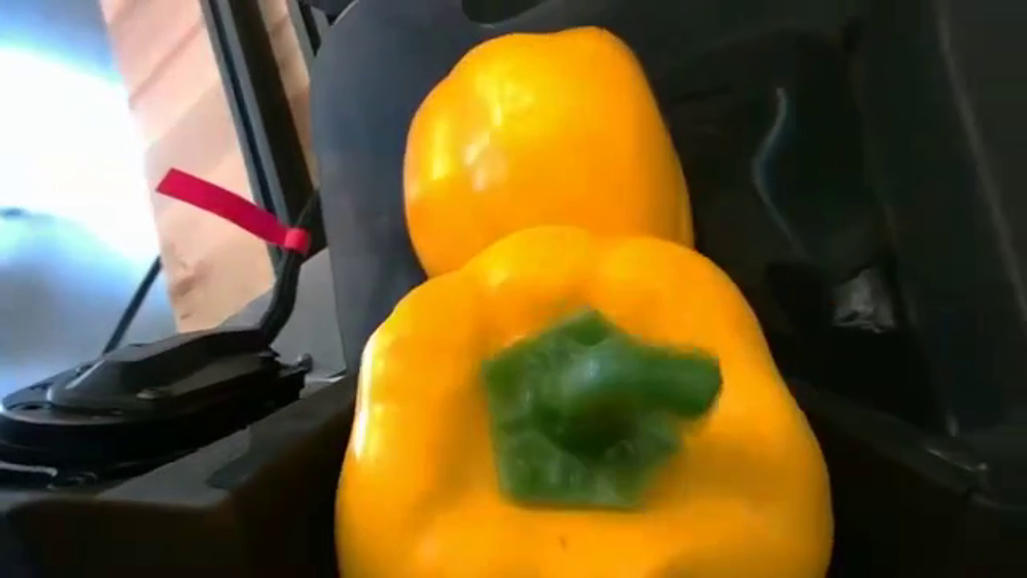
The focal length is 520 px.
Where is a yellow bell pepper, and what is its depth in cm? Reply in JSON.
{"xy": [519, 474], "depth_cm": 6.8}
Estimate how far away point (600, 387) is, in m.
0.066
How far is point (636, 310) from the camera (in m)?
0.077
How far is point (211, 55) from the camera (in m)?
0.284
